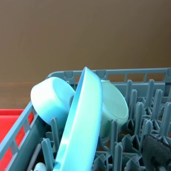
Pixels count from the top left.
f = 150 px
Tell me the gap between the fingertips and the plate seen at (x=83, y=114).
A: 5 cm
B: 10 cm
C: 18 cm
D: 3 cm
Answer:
D
